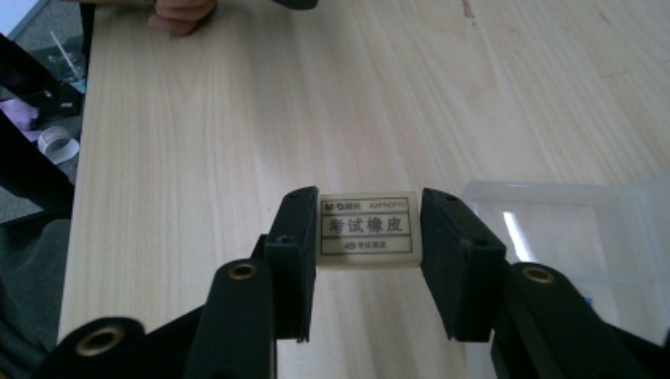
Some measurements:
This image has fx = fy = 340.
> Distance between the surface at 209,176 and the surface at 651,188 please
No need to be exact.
9 inches
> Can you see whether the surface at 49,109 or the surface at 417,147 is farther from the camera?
the surface at 49,109
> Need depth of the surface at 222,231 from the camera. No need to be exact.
7 inches
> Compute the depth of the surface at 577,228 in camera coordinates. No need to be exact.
7 inches
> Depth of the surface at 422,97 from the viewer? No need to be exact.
8 inches
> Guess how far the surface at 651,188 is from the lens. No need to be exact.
7 inches
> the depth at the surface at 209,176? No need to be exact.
8 inches
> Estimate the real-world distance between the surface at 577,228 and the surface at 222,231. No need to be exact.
7 inches
